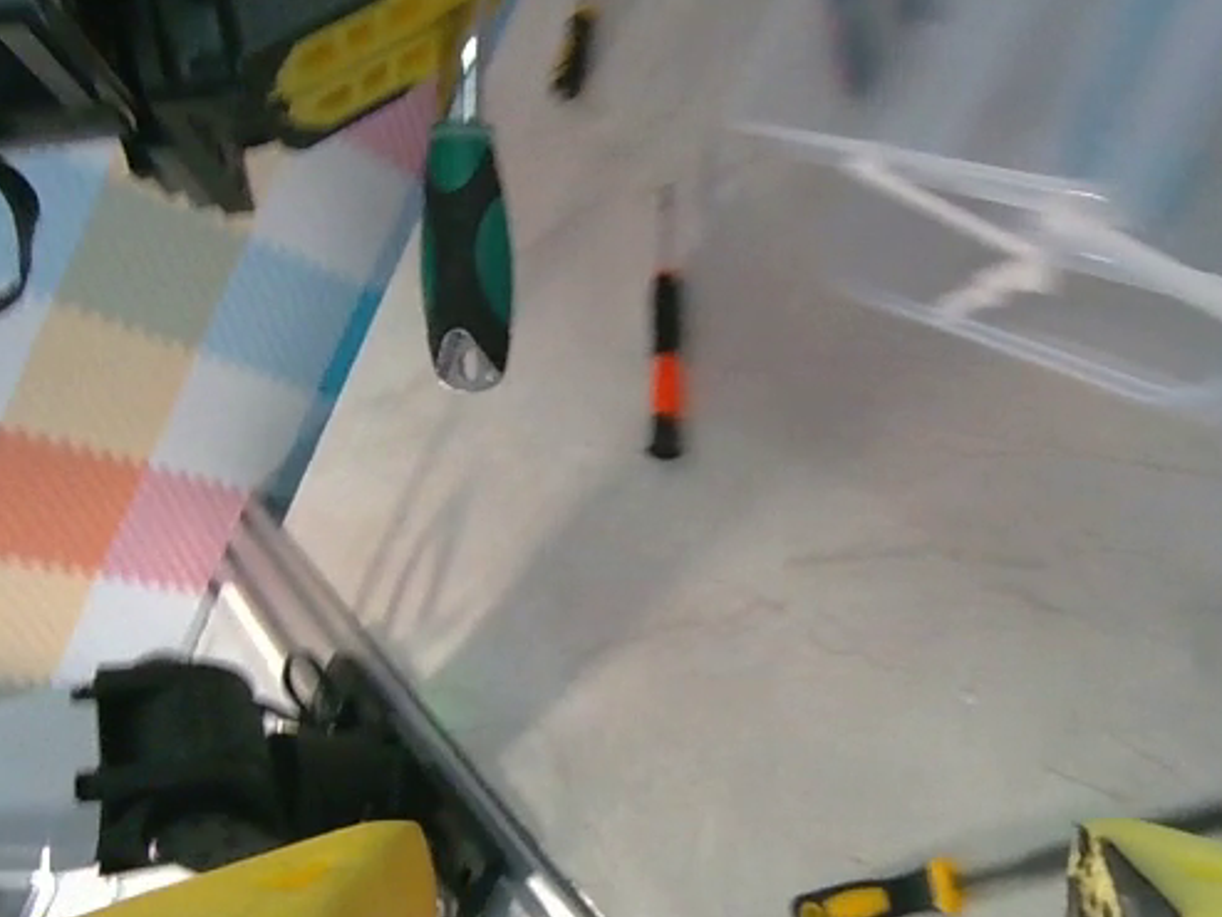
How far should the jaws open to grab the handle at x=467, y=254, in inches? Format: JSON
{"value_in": 0.9}

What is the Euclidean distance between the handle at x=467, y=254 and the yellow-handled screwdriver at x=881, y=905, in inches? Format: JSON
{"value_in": 9.1}

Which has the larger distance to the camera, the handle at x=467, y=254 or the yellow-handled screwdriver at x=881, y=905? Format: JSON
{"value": "yellow-handled screwdriver"}

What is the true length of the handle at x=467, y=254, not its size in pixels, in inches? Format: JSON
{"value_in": 2.6}

